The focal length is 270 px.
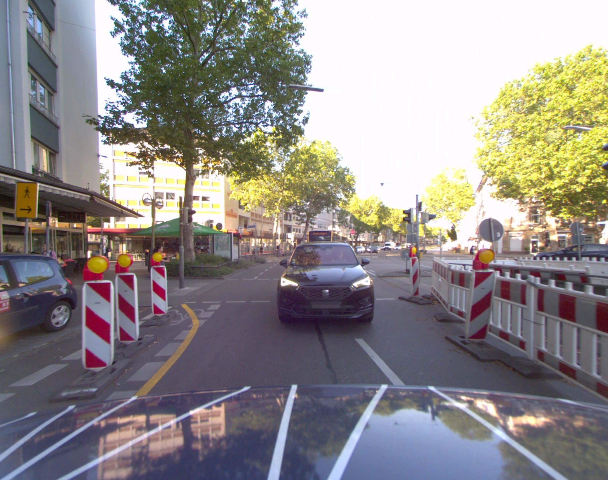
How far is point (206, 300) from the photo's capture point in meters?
8.13

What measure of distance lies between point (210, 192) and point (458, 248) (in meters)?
50.6

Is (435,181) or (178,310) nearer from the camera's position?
(178,310)

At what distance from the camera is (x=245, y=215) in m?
41.0

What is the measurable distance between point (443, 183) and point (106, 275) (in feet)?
205

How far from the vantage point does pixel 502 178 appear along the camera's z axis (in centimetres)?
3112

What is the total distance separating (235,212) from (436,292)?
33859 mm

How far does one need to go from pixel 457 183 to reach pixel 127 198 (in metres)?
55.3

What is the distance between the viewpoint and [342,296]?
452cm

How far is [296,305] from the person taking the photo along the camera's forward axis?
178 inches

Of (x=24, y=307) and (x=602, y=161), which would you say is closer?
(x=24, y=307)

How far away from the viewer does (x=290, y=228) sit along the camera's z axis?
61880 mm

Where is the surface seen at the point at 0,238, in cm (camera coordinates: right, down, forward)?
(-1160, -7, 970)

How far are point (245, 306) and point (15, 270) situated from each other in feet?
15.2

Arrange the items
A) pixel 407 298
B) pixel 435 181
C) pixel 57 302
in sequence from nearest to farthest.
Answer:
pixel 57 302 → pixel 407 298 → pixel 435 181

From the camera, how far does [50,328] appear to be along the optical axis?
460cm

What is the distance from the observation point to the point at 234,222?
122 ft

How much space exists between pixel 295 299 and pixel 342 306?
817mm

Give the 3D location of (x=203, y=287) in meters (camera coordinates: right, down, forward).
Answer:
(-4.06, 1.91, 10.45)

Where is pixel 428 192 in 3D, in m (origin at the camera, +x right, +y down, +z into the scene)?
(26.64, -10.00, 58.97)

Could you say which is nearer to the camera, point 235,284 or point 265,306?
point 265,306

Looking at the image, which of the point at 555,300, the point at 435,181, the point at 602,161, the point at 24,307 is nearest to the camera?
the point at 555,300

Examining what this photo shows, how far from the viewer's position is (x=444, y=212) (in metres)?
59.2
